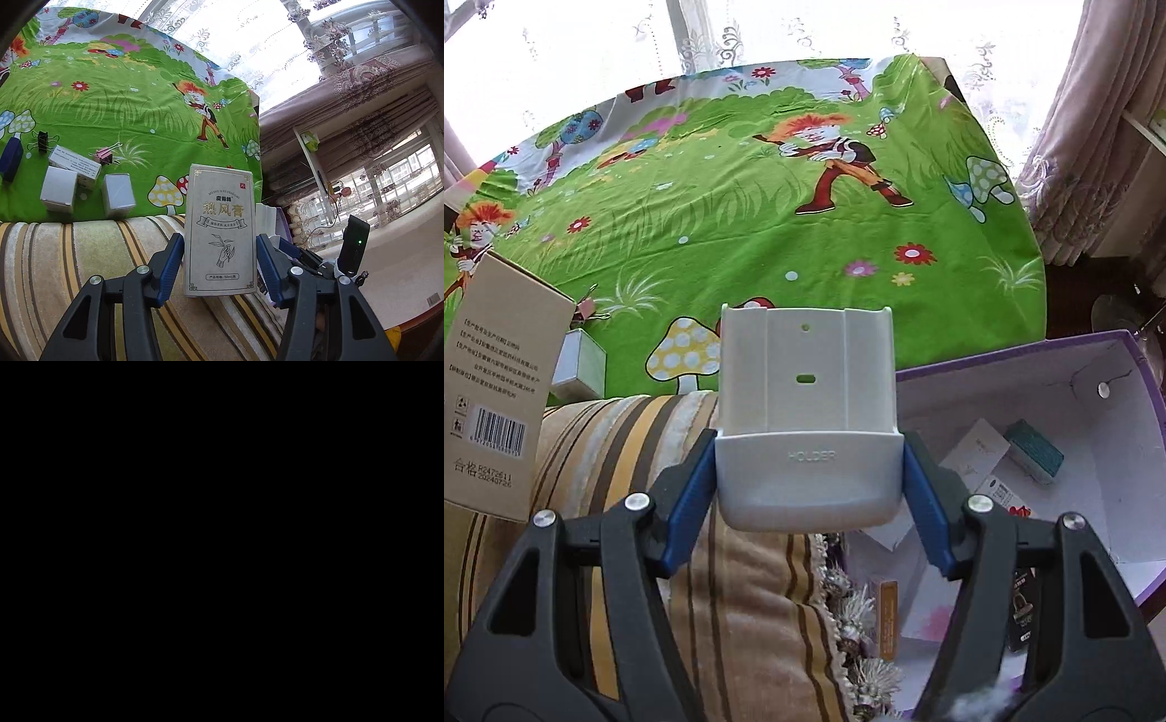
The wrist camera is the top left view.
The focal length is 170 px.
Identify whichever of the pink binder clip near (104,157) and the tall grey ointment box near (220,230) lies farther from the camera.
the pink binder clip
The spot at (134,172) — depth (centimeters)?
approximately 23.8 centimeters
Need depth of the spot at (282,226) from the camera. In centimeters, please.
approximately 53.3 centimeters
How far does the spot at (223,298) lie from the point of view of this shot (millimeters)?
approximately 149 millimeters
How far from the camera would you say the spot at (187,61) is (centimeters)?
approximately 47.9 centimeters
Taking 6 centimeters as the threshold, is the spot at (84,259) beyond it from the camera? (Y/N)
Y
